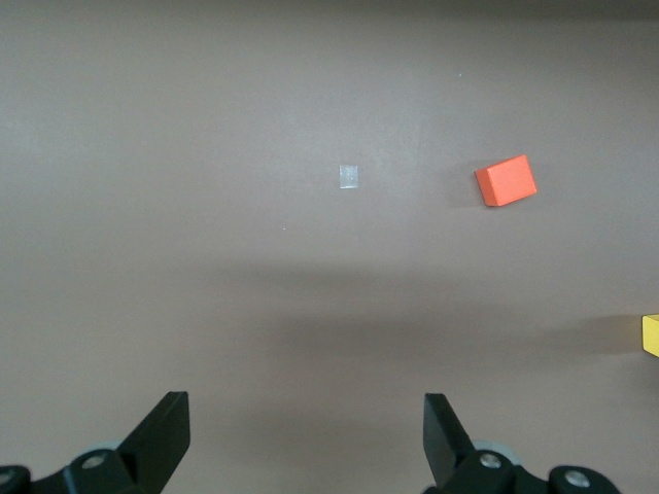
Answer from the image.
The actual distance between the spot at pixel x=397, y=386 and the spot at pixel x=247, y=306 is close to 24.3 cm.
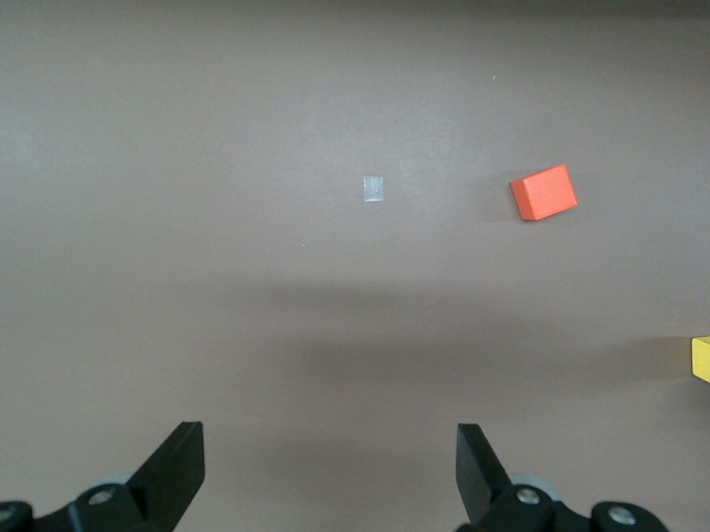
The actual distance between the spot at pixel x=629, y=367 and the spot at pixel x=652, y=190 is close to 22.4 cm.
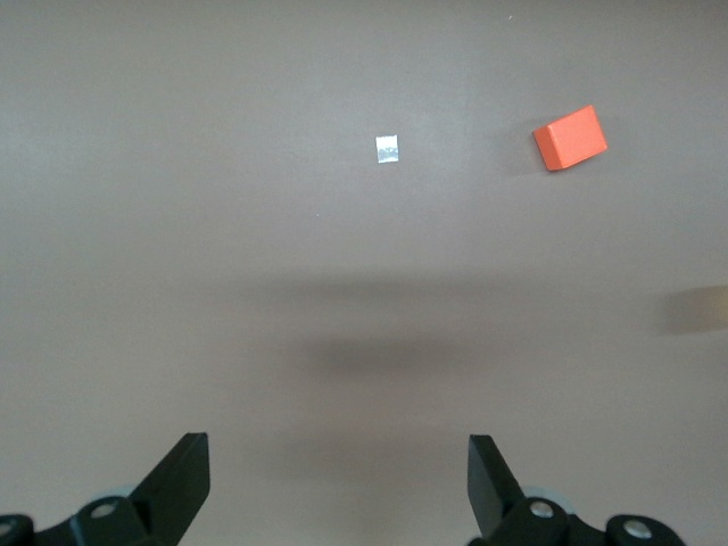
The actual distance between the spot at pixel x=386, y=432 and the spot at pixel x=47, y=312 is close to 47.3 cm.
